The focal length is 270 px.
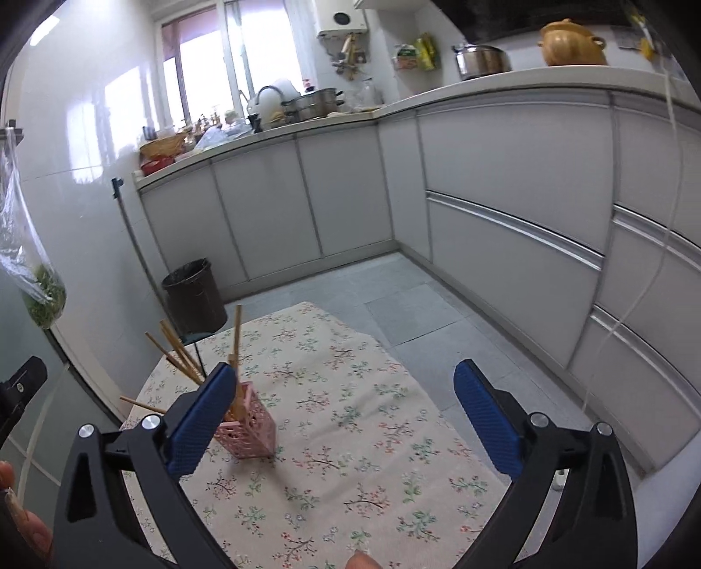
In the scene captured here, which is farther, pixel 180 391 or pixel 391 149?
pixel 391 149

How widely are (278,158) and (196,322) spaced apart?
33.23 inches

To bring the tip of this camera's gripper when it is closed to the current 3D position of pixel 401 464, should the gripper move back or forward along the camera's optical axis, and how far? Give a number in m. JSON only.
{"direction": "forward", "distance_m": 0.175}

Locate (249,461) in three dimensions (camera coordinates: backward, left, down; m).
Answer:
(-0.338, 0.150, 0.267)

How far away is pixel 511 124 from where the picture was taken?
0.463 m

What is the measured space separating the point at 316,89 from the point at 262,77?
0.580 m

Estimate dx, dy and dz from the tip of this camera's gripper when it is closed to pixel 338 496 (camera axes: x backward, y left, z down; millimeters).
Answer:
(-148, 11, 234)

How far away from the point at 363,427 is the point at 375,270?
1.073 m

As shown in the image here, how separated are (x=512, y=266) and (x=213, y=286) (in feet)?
3.860

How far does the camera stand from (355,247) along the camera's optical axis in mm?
1446

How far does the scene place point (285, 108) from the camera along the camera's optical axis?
125.2 cm

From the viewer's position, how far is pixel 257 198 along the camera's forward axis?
3.875 ft

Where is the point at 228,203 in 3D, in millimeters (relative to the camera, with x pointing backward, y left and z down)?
(-1146, 558, -410)

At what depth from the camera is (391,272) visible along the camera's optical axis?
1336mm

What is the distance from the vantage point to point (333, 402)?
0.424 meters

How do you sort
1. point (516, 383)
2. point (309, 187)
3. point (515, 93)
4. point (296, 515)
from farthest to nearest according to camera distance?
point (309, 187), point (516, 383), point (515, 93), point (296, 515)

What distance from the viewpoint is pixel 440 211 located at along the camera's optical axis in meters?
0.938

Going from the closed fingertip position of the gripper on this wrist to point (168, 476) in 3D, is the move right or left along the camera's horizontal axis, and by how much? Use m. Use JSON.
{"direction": "left", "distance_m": 0.045}

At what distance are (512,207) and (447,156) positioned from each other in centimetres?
30.7

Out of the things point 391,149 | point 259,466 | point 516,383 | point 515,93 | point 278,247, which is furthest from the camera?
point 278,247

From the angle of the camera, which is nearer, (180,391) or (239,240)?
(180,391)

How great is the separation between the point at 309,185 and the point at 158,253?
0.842 meters

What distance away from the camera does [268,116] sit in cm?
126.3

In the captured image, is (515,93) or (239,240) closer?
(515,93)

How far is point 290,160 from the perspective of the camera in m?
1.142

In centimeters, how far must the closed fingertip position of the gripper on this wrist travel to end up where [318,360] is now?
39.6

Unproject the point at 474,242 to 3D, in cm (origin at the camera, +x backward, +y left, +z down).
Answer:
(-80.4, -42.1, -15.6)
